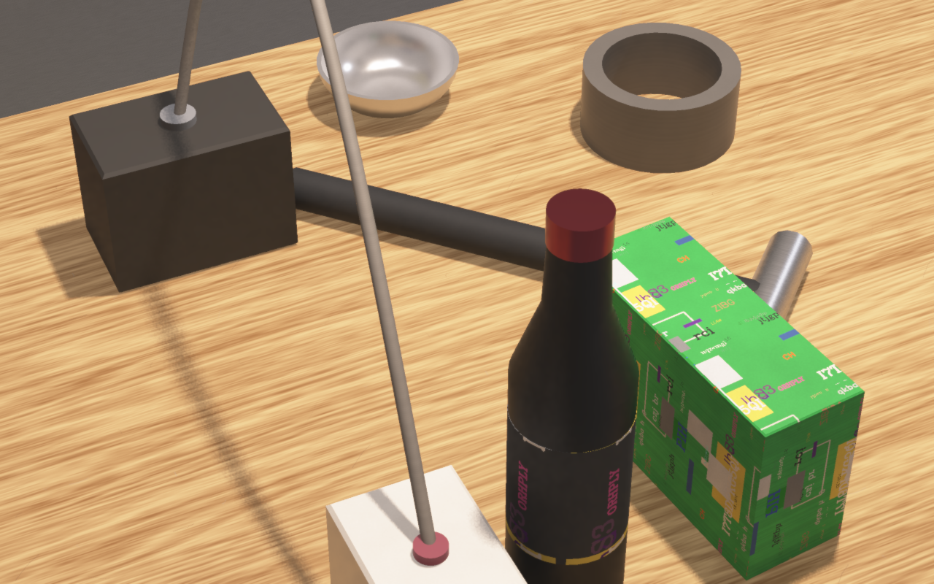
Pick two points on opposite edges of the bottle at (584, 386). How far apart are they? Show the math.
True span ≈ 5.9 cm
Endpoints: (508, 385), (638, 388)
Apparent span = √((638 - 508)² + (388 - 385)²) = 130 px
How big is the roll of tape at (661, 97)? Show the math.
True span ≈ 9.8 cm
Endpoints: (581, 93), (738, 102)
Apparent span = √((738 - 581)² + (102 - 93)²) = 157 px
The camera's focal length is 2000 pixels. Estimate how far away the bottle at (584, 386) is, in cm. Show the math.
Distance from the camera = focal length × true span / apparent span = 2000 × 5.9 / 130 = 90.8 cm
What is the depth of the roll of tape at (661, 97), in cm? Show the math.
Distance from the camera = focal length × true span / apparent span = 2000 × 9.8 / 157 = 124.8 cm
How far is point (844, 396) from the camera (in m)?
0.95
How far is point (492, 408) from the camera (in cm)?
109.4
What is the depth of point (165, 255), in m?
1.17
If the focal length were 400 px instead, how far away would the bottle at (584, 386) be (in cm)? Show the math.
Distance from the camera = focal length × true span / apparent span = 400 × 5.9 / 130 = 18.2 cm
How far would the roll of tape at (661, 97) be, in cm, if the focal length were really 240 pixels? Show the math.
Distance from the camera = focal length × true span / apparent span = 240 × 9.8 / 157 = 15.0 cm
